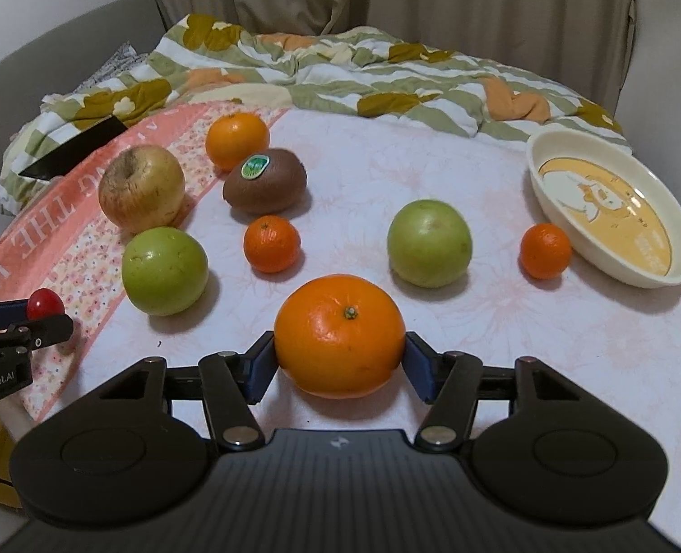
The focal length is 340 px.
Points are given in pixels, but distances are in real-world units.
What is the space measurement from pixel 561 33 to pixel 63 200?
62.05 inches

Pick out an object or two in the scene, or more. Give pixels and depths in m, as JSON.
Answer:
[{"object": "desk", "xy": [492, 341], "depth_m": 0.181}]

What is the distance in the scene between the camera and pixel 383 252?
22.3 cm

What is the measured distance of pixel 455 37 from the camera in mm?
1053

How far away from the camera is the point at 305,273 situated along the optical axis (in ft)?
0.705

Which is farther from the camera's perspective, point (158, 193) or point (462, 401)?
point (158, 193)

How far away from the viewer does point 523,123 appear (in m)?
0.691

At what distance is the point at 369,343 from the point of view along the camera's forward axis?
118mm

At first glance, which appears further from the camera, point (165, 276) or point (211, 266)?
point (211, 266)

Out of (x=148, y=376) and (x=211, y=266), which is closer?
(x=148, y=376)

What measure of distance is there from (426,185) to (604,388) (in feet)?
0.673

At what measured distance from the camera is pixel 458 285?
20.5cm

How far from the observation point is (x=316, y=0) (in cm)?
99.5

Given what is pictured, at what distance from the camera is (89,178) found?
0.932 feet

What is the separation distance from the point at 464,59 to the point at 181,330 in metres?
1.163

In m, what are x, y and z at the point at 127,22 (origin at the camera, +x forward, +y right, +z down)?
(0.961, -0.967, -1.136)

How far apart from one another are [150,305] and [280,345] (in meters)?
0.100

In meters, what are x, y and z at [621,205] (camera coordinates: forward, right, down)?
(0.242, 0.279, -0.067)
